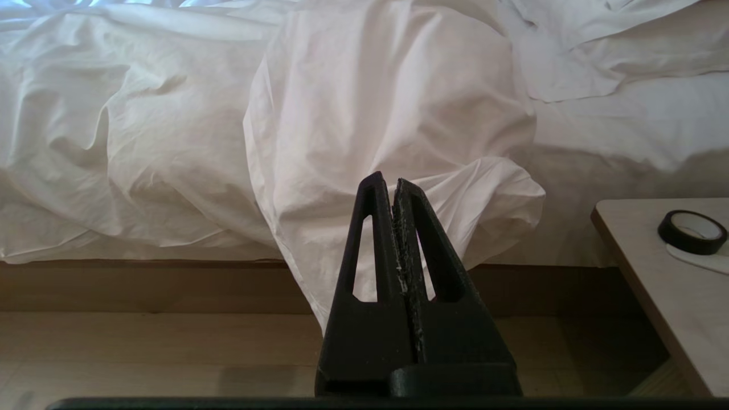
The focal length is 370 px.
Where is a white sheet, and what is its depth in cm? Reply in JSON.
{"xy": [385, 93], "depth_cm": 36.8}
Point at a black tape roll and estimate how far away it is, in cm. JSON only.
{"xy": [689, 231], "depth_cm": 42.1}
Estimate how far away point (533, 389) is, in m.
0.782
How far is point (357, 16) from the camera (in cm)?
40.7
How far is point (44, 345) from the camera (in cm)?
88.8
